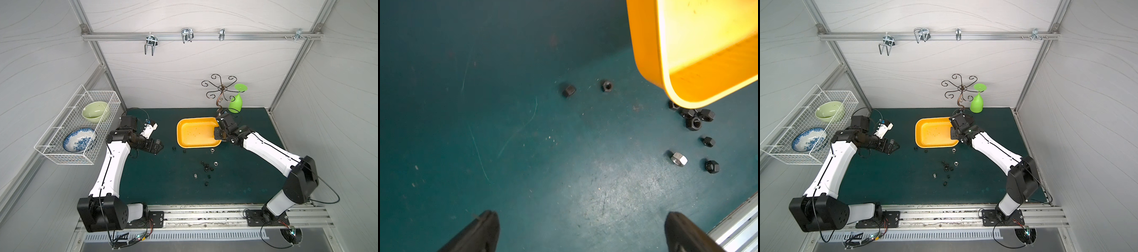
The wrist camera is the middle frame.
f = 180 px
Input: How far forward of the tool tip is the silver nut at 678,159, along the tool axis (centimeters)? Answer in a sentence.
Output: The approach-axis offset between the TCP and the silver nut at 678,159 is 19.1 centimeters.
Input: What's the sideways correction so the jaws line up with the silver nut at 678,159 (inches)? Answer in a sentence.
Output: Centering the tool tip on the silver nut at 678,159 calls for a sideways translation of 6.7 inches to the right.
